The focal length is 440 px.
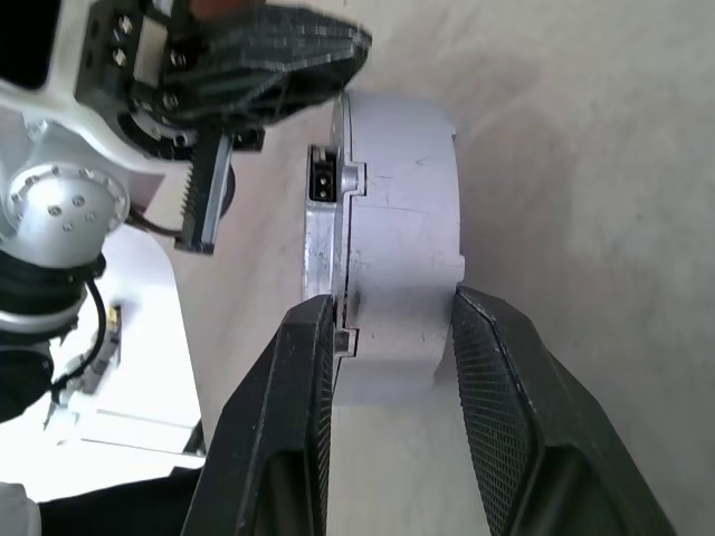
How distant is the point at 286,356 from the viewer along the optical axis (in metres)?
0.07

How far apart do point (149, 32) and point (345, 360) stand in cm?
10.9

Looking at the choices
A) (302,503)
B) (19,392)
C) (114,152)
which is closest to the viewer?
(302,503)

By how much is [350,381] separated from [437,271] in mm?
32

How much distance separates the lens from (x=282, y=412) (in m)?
0.06

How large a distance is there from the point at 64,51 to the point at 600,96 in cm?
15.7

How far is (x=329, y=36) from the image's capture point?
0.10 meters

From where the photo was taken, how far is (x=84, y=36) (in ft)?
0.41

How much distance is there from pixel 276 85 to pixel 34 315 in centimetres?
21.5

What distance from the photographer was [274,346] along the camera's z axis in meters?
0.07

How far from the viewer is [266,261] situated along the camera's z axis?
10.42 inches

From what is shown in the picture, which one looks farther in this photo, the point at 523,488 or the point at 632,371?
the point at 632,371

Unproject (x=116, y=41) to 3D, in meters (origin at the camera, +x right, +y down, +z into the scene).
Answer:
(-0.067, -0.064, 0.124)

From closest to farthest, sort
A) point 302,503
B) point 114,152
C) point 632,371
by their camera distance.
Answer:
point 302,503 < point 632,371 < point 114,152

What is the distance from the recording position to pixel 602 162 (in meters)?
0.12

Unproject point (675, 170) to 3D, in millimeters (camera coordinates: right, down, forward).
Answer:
(79, -24, 107)

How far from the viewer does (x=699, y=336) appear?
0.09 meters

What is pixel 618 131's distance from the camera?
12.0 centimetres

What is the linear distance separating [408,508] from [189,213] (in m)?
0.11

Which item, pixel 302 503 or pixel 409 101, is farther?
pixel 409 101

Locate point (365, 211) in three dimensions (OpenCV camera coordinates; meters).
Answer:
(0.003, -0.012, 0.095)

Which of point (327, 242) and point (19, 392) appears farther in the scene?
point (19, 392)
